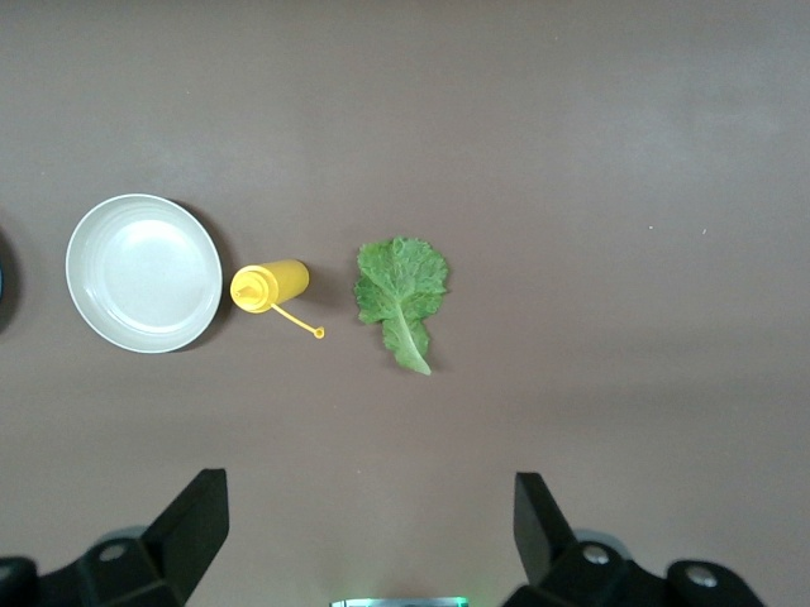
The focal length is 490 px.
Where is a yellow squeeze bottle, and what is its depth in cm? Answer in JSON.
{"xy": [262, 285], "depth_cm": 47.5}
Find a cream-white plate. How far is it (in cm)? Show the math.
Pixel: (142, 259)
Edge pixels: (144, 195), (144, 352)
Apparent size = 352 − 195 = 157 px
Actual size ≈ 19.8 cm
Depth = focal length × actual size / apparent size = 490 × 19.8 / 157 = 61.8 cm
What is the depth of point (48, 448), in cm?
67.8
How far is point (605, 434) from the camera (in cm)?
64.0
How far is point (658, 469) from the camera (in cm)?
64.5
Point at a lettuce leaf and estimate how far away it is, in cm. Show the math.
Pixel: (400, 290)
Edge pixels: (387, 347), (409, 238)
Apparent size = √((409 − 387)² + (347 − 238)²) = 111 px
Actual size ≈ 13.8 cm
Depth = focal length × actual size / apparent size = 490 × 13.8 / 111 = 60.9 cm
